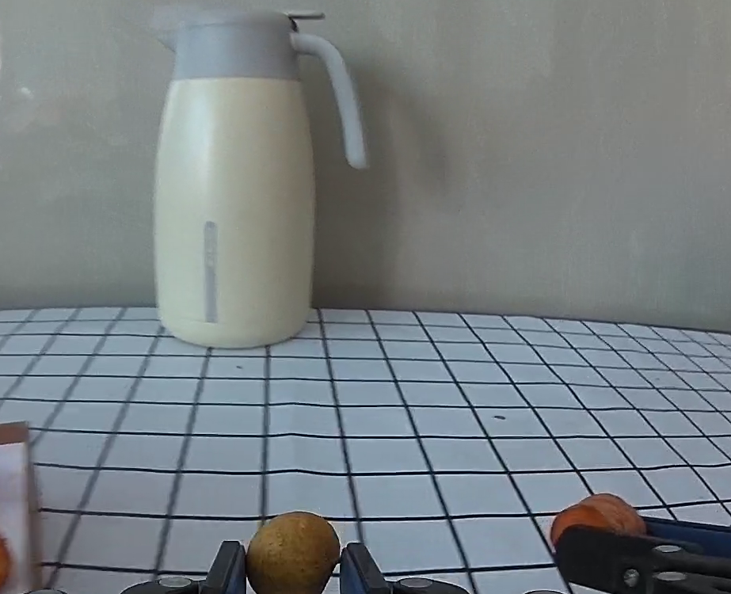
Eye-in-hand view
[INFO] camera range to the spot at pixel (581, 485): 0.327 m
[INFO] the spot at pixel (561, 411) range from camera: 0.421 m
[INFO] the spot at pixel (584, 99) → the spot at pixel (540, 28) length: 0.090 m
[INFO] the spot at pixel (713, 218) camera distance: 0.654 m
